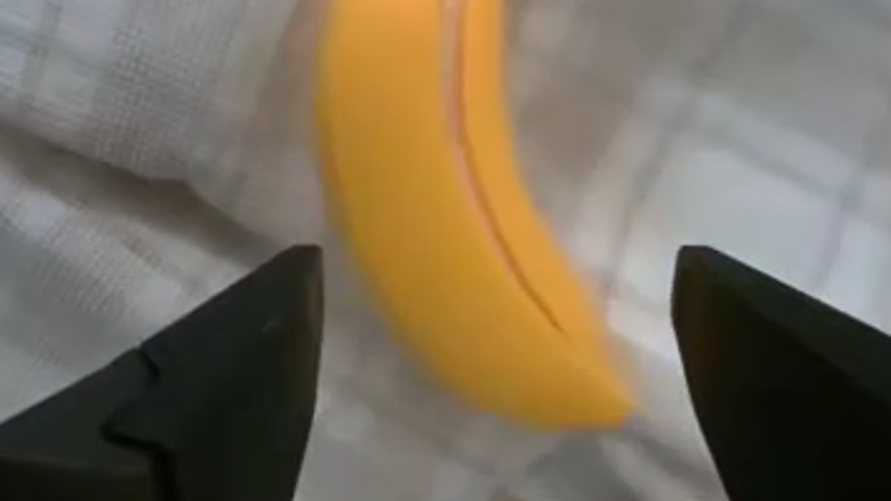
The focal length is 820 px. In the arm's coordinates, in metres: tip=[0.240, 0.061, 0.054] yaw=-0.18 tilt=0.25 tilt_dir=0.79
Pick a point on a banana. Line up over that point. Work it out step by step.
Banana: at (482, 302)
Where the gripper would land: (485, 248)
Gap right in the image ≈ 0.000 m
Gap up in the image ≈ -0.009 m
Image right, in the arm's axes = (cos(yaw), sin(yaw)) = (cos(-0.18), sin(-0.18)) = (0.984, -0.179)
Image up, in the arm's axes = (-sin(yaw), cos(yaw)) = (0.179, 0.984)
Move = gap right × image right + gap up × image up = 0.000 × (0.984, -0.179) + (-0.009) × (0.179, 0.984) = (-0.002, -0.009) m
New position = tip + move = (0.240, 0.061) + (-0.002, -0.009) = (0.238, 0.052) m
Distance to move = √((-0.002)² + (-0.009)²) = 0.009 m
Lined up before the move (within 0.02 m)? 0.009 < 0.02, so yes
